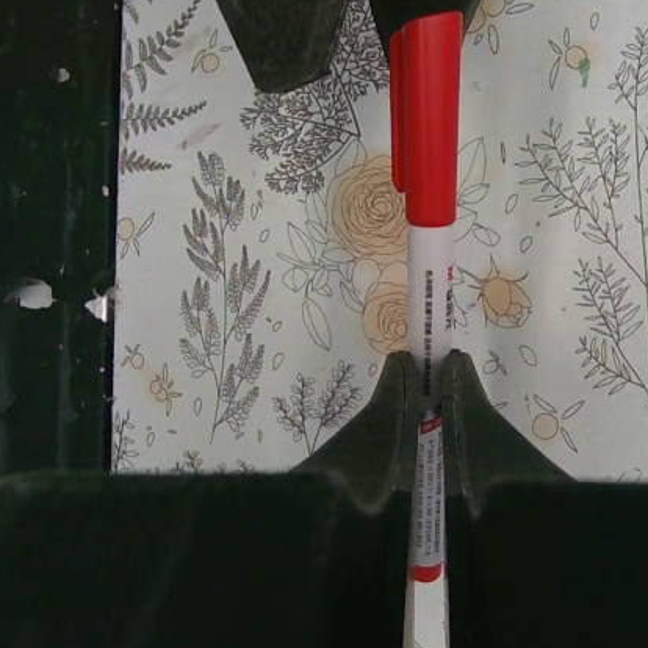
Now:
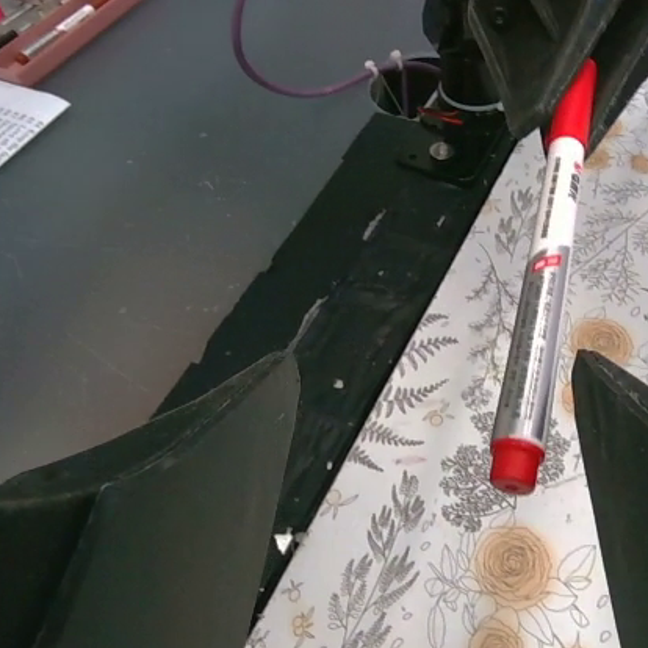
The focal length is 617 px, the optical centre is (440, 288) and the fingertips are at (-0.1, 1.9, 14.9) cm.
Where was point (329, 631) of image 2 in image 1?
[195, 381]
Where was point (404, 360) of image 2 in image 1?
out of view
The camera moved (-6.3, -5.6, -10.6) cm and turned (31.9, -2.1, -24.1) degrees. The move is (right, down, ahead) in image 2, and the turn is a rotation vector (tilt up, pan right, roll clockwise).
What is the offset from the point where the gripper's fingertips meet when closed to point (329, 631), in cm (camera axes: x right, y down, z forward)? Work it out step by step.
Same point in image 1: (195, 381)
Lens distortion: small
Corrected for the turn = (195, 381) rotated by (-31.9, 2.1, 24.1) degrees = (68, 648)
Shift in x = 68 - 329 = -261 px
Pixels from centre = 68 - 440 = -372 px
Depth = (focal length · move right - pixels from centre · move ahead) / shift = (617 · (-6.3) - (-372) · (-10.6)) / (-261) = (-3887.1 - 3943.2) / (-261) = -7830.3 / (-261) = 30.0 cm
Right of the camera ≈ -5.5 cm
Down from the camera ≈ 16.9 cm
Offset = (right, down, depth) - fingertips = (-5.5, 16.9, 30.0) - (-0.1, 1.9, 14.9) = (-5.4, 15.0, 15.1) cm
Between the fingers? no
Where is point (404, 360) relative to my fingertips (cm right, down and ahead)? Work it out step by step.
Same point in image 1: out of view, so can't triangulate
Depth by eye ≈ 39.0 cm
Right of the camera = (x - centre x) · depth / focal length = (404 - 440) · 39.0 / 617 = -2.3 cm
Down from the camera = (y - centre y) · depth / focal length = (360 - 288) · 39.0 / 617 = 4.6 cm
Offset = (right, down, depth) - fingertips = (-2.3, 4.6, 39.0) - (-0.1, 1.9, 14.9) = (-2.2, 2.7, 24.1) cm
Between the fingers? no
